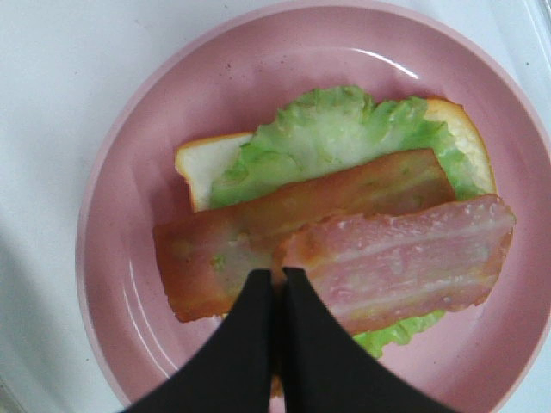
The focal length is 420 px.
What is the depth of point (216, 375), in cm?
6.9
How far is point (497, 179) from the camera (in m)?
0.202
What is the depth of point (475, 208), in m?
0.174
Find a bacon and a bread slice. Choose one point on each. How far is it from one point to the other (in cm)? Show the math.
Bacon: pixel (380, 270), depth: about 15.7 cm
Bread slice: pixel (203, 158), depth: about 16.9 cm
Offset across the image: about 7.9 cm
Depth offset = 16.9 - 15.7 = 1.2 cm
Total distance = sqrt(offset across the image^2 + depth offset^2) = sqrt(7.9^2 + 1.2^2) = 8.0 cm
